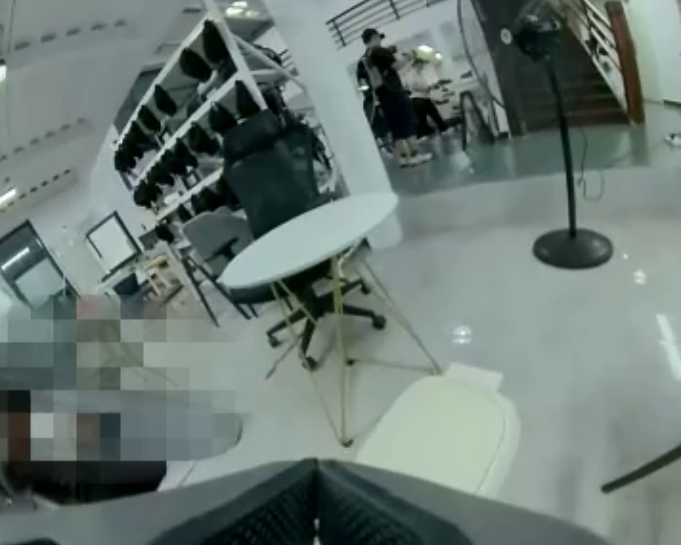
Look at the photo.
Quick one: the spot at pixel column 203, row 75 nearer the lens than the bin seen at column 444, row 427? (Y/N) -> N
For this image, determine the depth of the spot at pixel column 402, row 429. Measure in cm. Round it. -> That's 43 cm.
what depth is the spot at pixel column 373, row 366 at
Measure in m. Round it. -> It's roughly 1.15 m from the lens.
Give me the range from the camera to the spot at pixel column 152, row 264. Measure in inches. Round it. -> 86 in, roughly.
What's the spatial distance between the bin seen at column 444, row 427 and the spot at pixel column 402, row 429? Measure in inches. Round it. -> Straight line: 3 in.
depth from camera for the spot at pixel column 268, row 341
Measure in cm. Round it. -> Roughly 157 cm.
